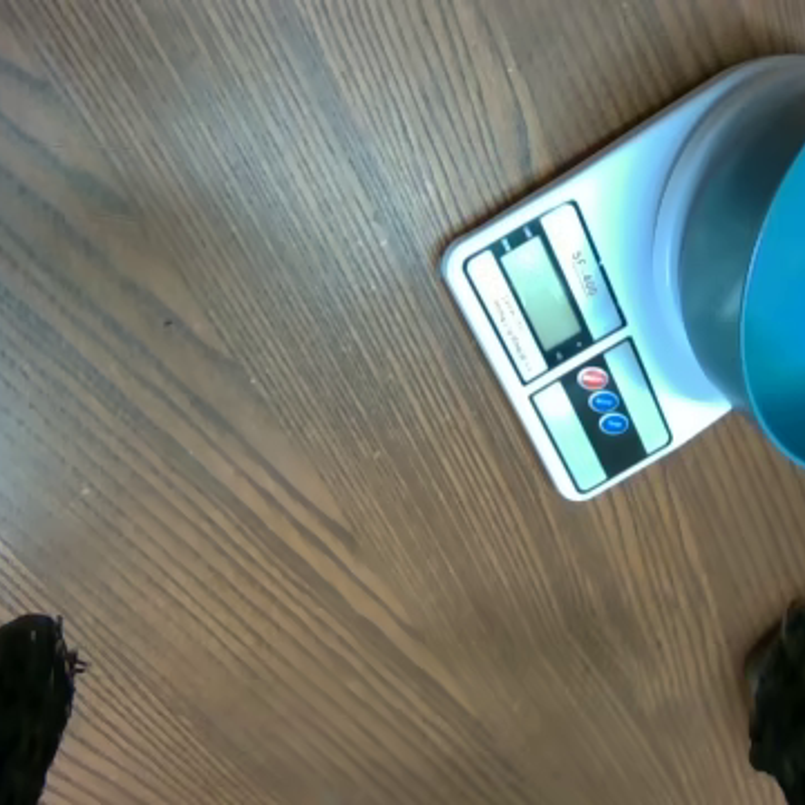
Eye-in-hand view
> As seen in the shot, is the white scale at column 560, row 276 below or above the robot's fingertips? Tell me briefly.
In the shot, the white scale at column 560, row 276 is above the robot's fingertips.
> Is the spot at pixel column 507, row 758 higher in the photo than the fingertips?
No.
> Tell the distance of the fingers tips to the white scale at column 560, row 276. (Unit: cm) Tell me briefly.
About 24.7cm from the white scale at column 560, row 276.
